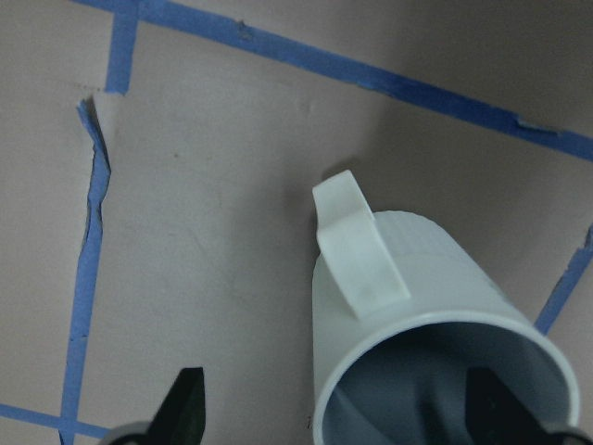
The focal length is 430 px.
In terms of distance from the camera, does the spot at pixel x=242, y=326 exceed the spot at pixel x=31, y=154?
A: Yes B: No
A
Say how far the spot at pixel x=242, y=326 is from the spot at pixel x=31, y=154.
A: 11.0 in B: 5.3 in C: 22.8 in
B
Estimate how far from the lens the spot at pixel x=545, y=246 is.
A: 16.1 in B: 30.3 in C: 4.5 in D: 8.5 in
D
